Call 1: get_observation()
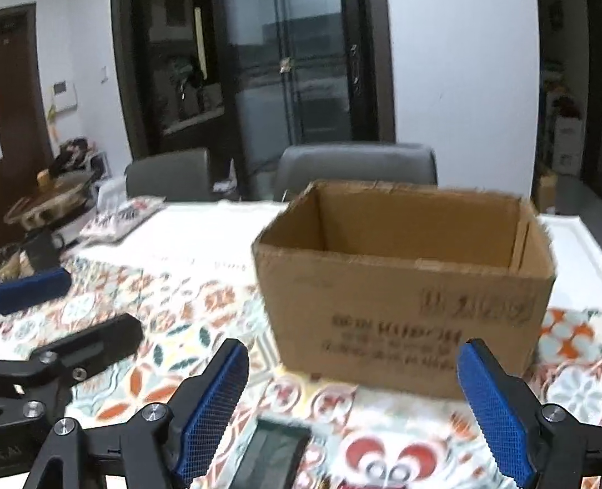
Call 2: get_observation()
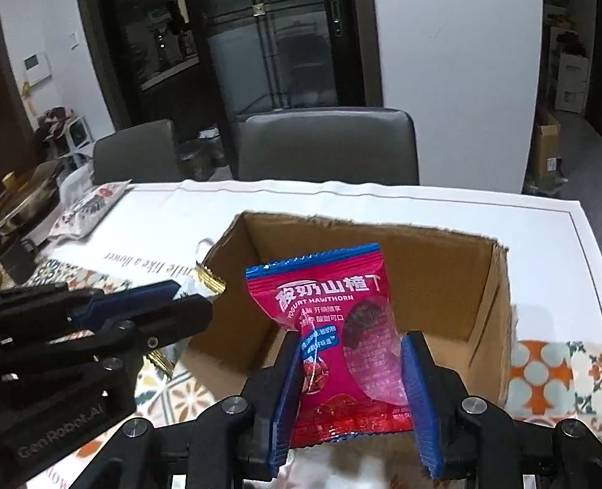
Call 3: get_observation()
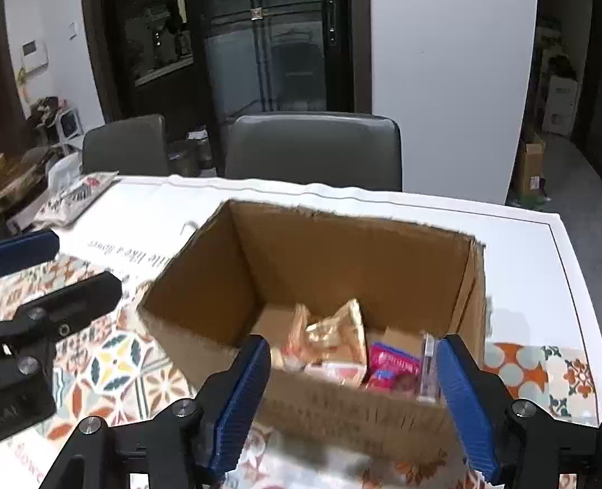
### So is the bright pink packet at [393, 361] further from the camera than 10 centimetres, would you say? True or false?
True

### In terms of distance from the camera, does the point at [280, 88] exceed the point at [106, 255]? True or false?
True

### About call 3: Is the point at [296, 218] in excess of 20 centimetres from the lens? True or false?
True

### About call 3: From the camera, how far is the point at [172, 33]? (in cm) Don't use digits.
Two hundred fifty-eight centimetres

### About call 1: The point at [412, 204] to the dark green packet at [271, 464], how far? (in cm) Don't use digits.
Twenty-eight centimetres

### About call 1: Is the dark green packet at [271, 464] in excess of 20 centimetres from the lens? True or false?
True

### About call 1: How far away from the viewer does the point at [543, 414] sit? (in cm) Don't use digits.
Six centimetres

